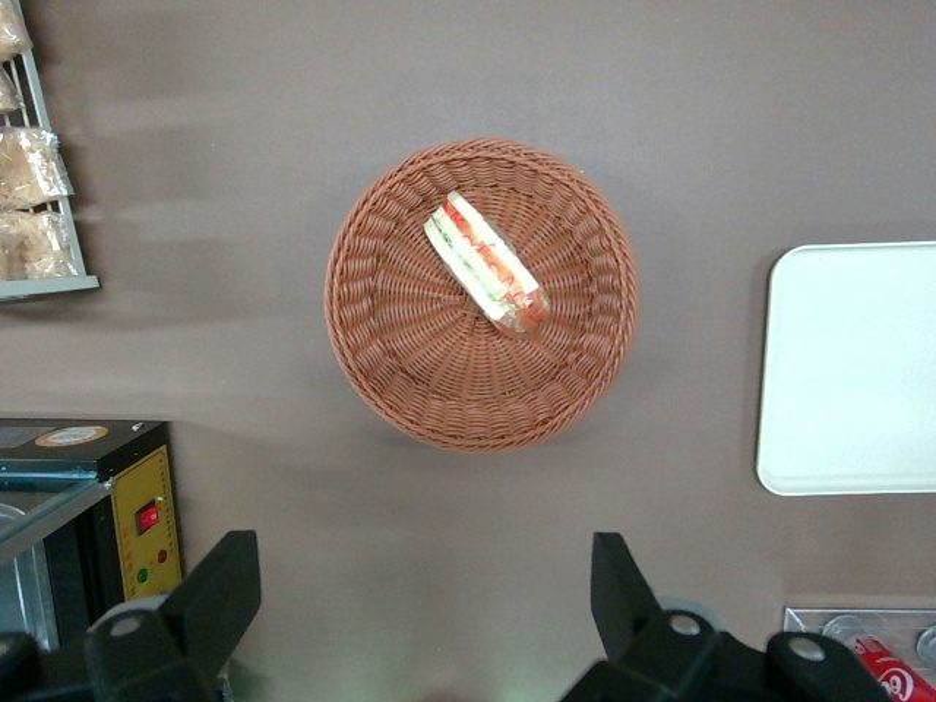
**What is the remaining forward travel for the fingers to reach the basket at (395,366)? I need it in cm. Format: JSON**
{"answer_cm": 42.3}

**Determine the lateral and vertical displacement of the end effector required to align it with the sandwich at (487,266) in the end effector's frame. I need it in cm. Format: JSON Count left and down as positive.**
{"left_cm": -2.7, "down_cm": -7.6}

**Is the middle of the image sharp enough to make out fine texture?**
Yes, it is fairly sharp and the fine texture is clear.

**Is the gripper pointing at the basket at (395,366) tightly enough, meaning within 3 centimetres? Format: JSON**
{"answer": false}

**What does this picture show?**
A wrapped sandwich sits in a round woven basket on a grey surface, with a white tray, a rack of bagged items, a black and yellow machine and a red bottle around it, and black gripper parts at the bottom.

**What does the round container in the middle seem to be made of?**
It seems to be made of woven wicker or a similar material.

